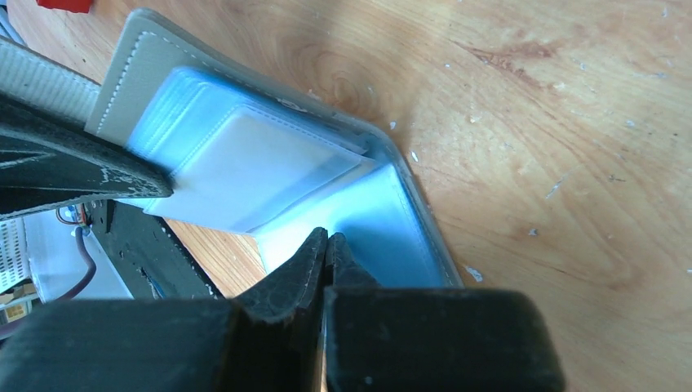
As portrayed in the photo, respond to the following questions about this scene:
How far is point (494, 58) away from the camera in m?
0.104

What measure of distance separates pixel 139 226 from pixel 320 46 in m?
0.252

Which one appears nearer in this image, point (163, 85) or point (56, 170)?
point (163, 85)

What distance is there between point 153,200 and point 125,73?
0.201 ft

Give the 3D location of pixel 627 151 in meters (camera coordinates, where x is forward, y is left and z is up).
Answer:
(0.089, -0.073, 0.011)

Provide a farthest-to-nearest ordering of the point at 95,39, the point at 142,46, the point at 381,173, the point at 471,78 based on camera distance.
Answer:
1. the point at 95,39
2. the point at 381,173
3. the point at 471,78
4. the point at 142,46

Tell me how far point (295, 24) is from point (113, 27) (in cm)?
19.8

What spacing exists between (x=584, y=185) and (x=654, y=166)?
15mm

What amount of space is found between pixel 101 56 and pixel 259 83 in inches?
10.72

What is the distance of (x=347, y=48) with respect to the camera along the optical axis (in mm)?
137

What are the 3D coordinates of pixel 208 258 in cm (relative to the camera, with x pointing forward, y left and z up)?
(24.2, 9.3, -4.5)

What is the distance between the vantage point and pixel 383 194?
5.19 inches

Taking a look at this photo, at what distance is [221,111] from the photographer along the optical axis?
10.2cm

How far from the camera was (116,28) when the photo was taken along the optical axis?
0.261 m

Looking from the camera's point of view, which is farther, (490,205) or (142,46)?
(490,205)

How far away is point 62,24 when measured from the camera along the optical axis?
331 millimetres

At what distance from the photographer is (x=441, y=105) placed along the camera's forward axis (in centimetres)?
11.7

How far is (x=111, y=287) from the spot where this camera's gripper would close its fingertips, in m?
0.358

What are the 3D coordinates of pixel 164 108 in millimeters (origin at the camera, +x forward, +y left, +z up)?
(102, 52, 25)

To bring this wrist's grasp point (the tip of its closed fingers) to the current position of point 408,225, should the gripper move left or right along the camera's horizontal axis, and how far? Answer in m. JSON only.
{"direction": "right", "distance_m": 0.030}

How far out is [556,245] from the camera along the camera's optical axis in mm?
104

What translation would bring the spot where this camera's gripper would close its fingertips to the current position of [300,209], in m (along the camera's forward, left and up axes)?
(0.011, 0.013, 0.011)

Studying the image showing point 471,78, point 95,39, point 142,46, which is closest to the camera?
point 142,46

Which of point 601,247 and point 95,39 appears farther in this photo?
point 95,39

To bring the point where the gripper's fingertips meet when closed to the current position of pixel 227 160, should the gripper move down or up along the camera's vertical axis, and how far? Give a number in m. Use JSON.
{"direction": "up", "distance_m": 0.030}

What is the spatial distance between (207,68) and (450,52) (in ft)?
0.244

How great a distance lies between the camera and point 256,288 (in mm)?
84
